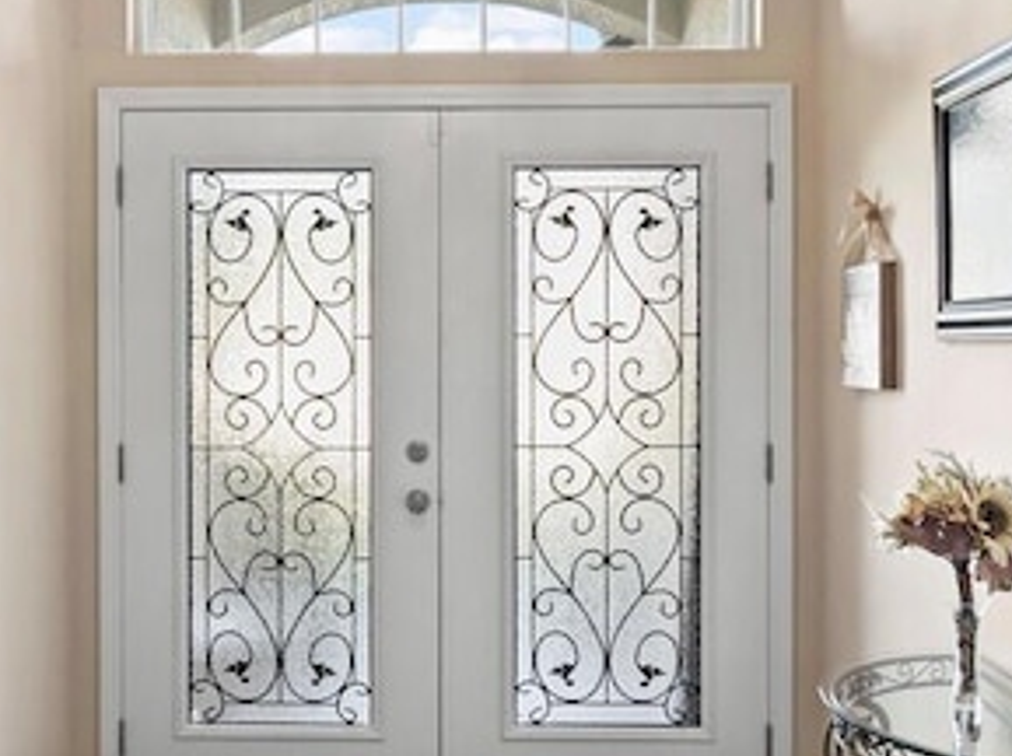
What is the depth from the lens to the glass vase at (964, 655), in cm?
227.5
